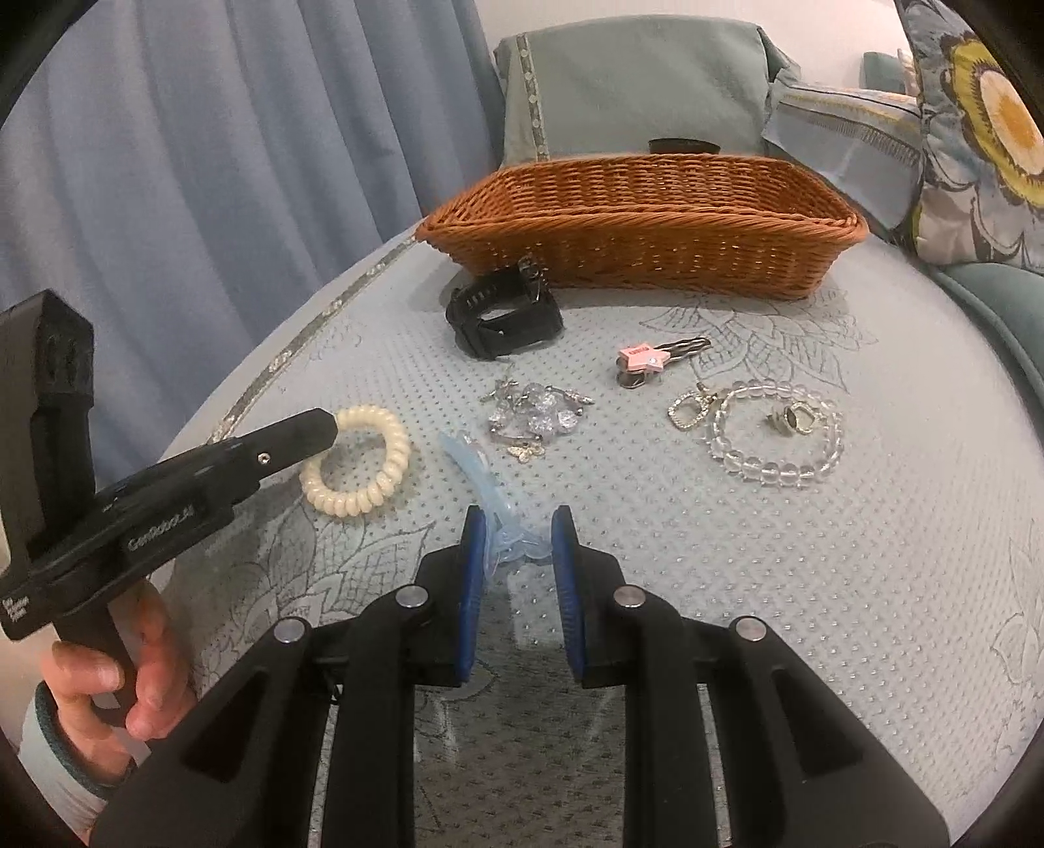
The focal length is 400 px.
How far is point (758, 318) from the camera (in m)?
0.20
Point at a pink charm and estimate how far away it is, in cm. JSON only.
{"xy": [643, 357], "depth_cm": 17.3}
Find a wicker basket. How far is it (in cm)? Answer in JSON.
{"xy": [737, 225], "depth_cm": 16.0}
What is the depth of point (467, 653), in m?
0.07
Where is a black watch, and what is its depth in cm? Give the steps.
Location: (534, 322)
Edges: (455, 332), (551, 293)
Size in the image = sqrt((551 - 455)^2 + (332 - 293)^2) = 104 px
Actual size: about 5.6 cm
Distance = focal length * actual size / size in the image = 400 * 5.6 / 104 = 21.5 cm
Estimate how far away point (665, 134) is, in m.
0.81
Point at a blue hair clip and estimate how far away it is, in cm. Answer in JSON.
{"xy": [509, 540], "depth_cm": 13.8}
